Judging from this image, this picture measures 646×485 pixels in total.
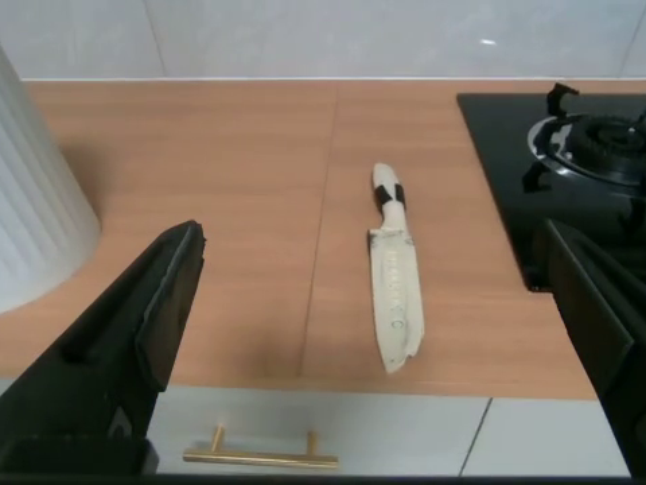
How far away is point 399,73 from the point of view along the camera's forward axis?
79.9 centimetres

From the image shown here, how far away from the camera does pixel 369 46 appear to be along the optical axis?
769 millimetres

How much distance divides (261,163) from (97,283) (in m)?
0.24

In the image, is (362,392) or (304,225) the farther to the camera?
(304,225)

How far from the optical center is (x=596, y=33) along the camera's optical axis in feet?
2.39

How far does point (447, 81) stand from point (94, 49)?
2.085ft

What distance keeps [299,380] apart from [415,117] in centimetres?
43.8

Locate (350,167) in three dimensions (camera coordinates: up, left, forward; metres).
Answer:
(0.092, -0.034, 0.539)

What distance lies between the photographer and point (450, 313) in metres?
0.37

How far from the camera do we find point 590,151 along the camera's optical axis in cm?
52.0

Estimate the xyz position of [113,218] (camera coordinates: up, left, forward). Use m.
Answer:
(0.026, 0.224, 0.477)

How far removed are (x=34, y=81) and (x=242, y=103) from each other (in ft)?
1.28

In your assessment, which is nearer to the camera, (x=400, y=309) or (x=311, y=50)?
(x=400, y=309)

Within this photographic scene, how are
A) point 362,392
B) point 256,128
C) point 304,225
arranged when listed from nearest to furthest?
point 362,392
point 304,225
point 256,128

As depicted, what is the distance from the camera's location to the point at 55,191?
1.279 feet

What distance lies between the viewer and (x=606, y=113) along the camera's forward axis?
613 millimetres

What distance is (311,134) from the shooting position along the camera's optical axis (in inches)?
23.81

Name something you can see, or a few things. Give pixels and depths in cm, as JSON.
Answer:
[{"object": "knife", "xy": [393, 275], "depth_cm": 38.6}]
